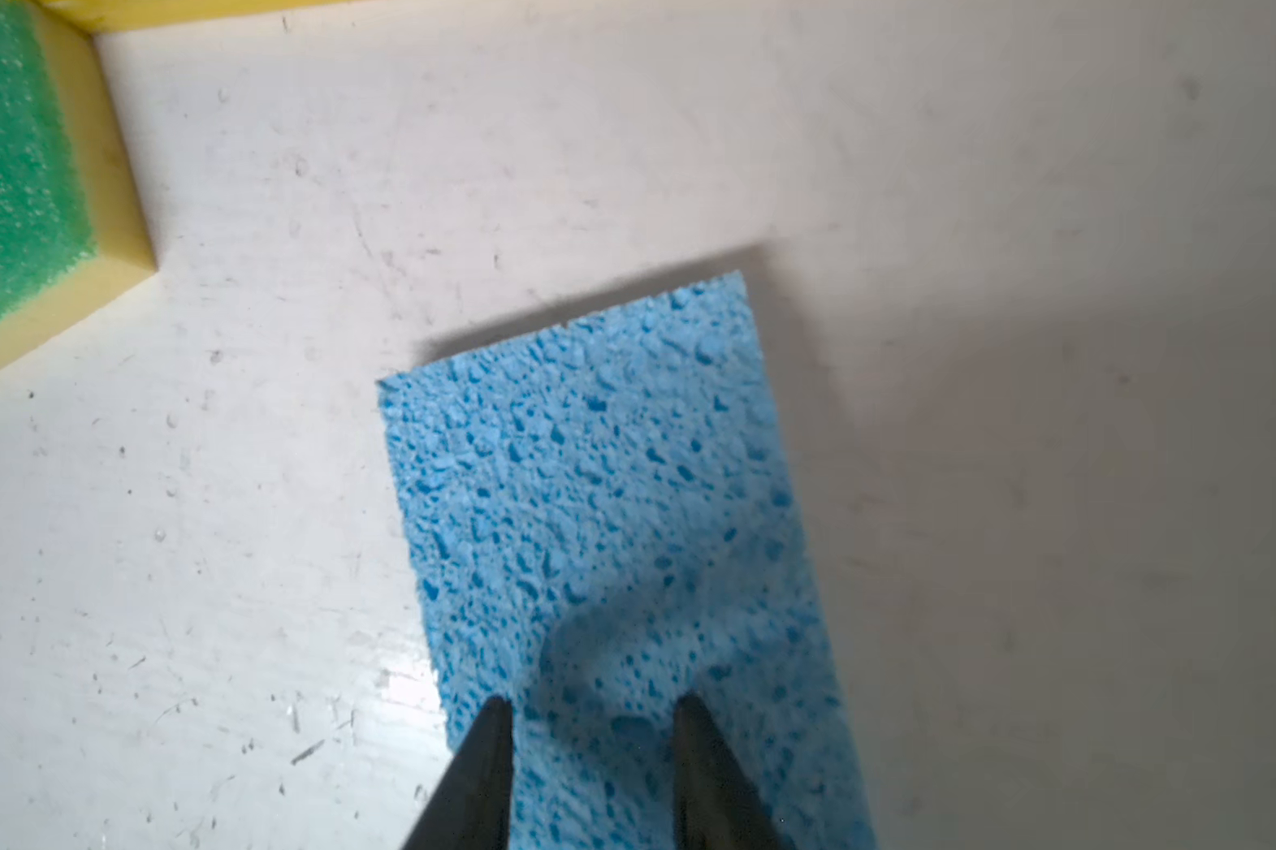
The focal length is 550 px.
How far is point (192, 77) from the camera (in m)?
0.143
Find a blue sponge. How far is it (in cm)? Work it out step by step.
Position in the image: (613, 565)
Edge pixels: (439, 674), (814, 587)
Size in the image = sqrt((814 - 439)^2 + (674 - 587)^2) = 385 px
Actual size: about 7.2 cm
Depth = focal length * actual size / size in the image = 550 * 7.2 / 385 = 10.3 cm
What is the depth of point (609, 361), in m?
0.099
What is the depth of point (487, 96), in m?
0.119
